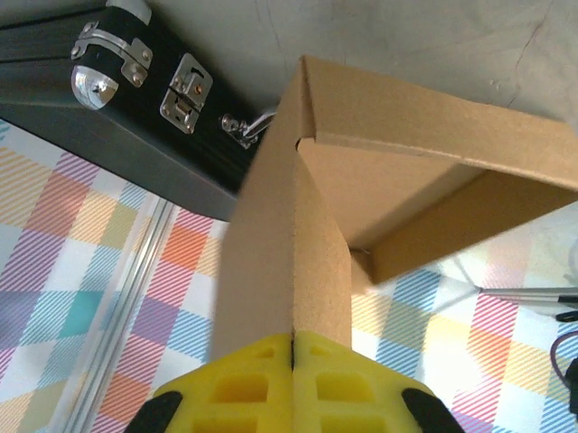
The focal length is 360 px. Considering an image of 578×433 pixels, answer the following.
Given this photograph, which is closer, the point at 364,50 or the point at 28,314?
the point at 364,50

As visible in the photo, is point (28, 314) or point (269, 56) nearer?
point (269, 56)

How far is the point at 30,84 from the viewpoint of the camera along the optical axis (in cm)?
19.8

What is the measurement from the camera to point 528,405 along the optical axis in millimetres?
718

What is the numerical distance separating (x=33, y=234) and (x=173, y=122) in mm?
412

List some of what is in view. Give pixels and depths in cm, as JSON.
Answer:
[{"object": "black case", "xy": [117, 81], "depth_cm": 17.5}, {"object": "paper box", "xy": [406, 171], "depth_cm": 20.8}]

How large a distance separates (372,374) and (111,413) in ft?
2.902

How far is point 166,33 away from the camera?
194mm

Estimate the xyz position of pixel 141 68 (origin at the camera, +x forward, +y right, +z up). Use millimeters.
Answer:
(184, -75, 78)

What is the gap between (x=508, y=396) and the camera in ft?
2.373

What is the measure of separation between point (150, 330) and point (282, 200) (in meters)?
0.769

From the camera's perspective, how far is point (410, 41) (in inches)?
6.15

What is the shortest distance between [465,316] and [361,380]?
80.7 centimetres

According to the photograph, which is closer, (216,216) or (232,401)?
(232,401)

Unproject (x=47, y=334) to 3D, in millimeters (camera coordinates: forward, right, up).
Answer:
(585, -396, -194)

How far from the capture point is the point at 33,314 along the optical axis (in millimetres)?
541

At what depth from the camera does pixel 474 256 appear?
0.486 metres

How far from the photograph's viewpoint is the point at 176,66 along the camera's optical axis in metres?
0.201
